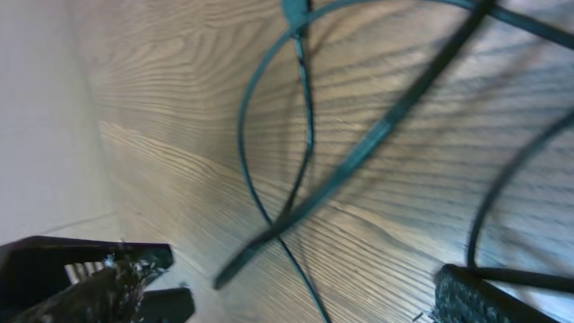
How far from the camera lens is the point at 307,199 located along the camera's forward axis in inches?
9.06

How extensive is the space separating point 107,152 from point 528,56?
0.724 meters

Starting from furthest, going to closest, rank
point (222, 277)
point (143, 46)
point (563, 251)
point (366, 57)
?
1. point (143, 46)
2. point (222, 277)
3. point (366, 57)
4. point (563, 251)

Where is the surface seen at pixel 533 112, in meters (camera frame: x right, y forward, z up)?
(0.098, 0.122, 0.020)

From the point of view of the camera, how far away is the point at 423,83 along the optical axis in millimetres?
151

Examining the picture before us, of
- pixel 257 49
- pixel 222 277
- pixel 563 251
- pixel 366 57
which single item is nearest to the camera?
pixel 563 251

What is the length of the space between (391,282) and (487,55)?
0.135 meters

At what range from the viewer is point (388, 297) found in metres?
0.195

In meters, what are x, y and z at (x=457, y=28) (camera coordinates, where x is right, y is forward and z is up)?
(0.075, 0.135, 0.058)

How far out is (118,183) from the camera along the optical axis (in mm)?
641

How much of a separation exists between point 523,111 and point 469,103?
2.1 centimetres

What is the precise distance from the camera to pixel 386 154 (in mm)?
175

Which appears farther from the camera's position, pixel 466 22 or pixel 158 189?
pixel 158 189

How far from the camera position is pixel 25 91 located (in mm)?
637

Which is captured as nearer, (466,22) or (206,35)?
(466,22)

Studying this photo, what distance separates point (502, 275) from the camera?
143 mm

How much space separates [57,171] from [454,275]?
80.9 centimetres

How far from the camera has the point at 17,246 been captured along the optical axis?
162 mm

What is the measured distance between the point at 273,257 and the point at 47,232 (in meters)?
0.655

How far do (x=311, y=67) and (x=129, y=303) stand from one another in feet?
0.534

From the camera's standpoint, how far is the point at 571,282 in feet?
0.408

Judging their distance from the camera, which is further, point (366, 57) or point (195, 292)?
point (195, 292)

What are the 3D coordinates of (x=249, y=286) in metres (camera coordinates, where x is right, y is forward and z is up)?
(-0.039, 0.325, -0.131)
